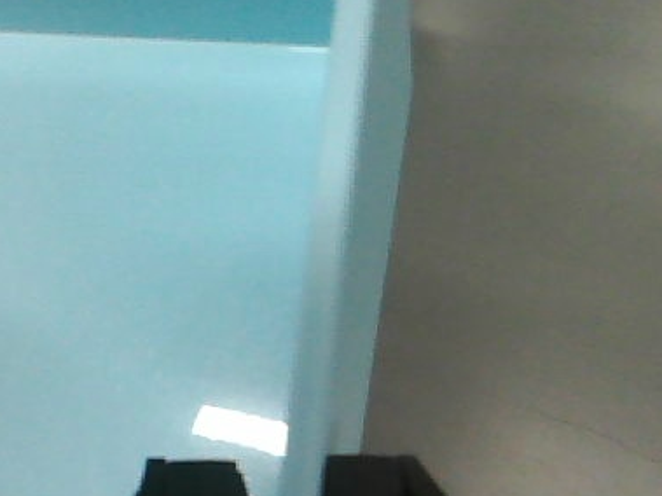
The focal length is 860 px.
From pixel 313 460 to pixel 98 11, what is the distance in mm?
158

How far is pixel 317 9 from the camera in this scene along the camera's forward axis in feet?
0.750

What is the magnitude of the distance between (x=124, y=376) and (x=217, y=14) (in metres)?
0.097

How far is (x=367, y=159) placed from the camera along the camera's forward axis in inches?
6.29

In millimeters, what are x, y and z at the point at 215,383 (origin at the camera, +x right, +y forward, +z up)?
(-29, 219, -35)

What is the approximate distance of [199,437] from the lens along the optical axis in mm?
216

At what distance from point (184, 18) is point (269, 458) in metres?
0.117

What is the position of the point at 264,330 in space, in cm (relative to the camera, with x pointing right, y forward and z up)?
(-1.7, 22.3, -2.1)

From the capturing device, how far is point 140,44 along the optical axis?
0.233 m

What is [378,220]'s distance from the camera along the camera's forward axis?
21.6 centimetres

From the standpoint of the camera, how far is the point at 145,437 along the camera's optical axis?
21.7 centimetres

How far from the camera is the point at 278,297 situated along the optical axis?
0.226 meters

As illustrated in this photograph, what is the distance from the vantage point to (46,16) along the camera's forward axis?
0.230 metres

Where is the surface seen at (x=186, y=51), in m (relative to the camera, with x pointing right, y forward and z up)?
(-0.039, 0.234, 0.053)

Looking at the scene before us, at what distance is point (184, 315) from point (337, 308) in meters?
0.095

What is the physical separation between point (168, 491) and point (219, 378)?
12.0 cm

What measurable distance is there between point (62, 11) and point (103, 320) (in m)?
0.083

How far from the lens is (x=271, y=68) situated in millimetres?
237

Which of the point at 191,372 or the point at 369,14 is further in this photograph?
the point at 191,372

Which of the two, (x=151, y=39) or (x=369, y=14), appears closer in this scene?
(x=369, y=14)

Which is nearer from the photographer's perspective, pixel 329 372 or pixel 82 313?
pixel 329 372
